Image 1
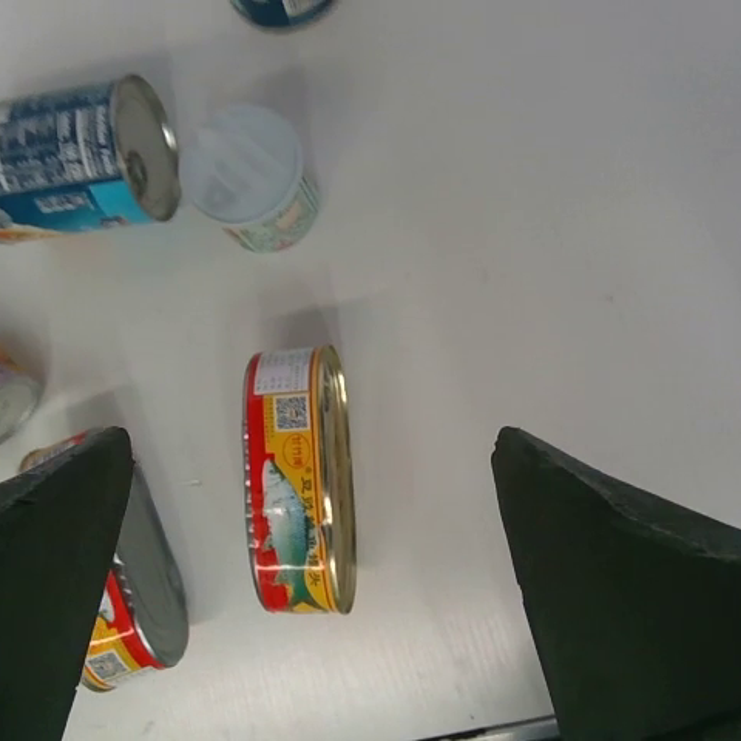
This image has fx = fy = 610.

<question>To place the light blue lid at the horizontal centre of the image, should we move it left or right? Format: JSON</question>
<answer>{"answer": "right"}</answer>
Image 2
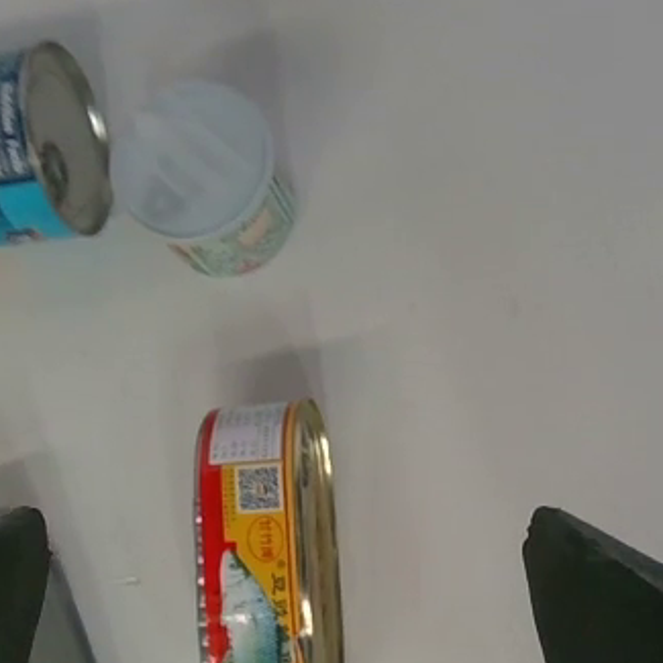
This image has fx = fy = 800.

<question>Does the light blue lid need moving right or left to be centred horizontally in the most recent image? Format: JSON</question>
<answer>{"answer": "right"}</answer>
